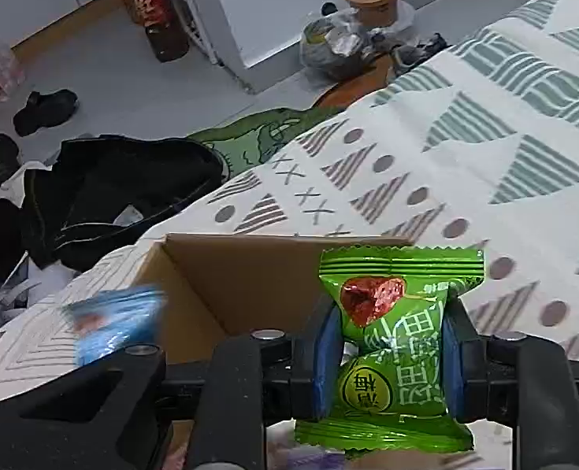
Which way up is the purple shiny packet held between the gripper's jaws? The shiny packet between the jaws is green, not purple, and it is held roughly upright.
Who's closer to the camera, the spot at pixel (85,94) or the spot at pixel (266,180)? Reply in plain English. The spot at pixel (266,180), by the look of it.
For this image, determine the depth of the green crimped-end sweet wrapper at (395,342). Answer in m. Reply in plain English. Its depth is about 0.125 metres.
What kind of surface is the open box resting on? It is resting on a pale cloth printed with triangles, dots and crosses.
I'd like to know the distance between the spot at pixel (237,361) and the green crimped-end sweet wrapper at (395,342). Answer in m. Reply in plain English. My estimate is 0.045 metres.
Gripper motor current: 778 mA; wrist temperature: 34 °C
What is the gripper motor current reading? The gripper motor current is 778 mA.
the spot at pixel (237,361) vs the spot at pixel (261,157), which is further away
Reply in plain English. It's the spot at pixel (261,157).
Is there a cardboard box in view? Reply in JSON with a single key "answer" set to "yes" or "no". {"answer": "yes"}
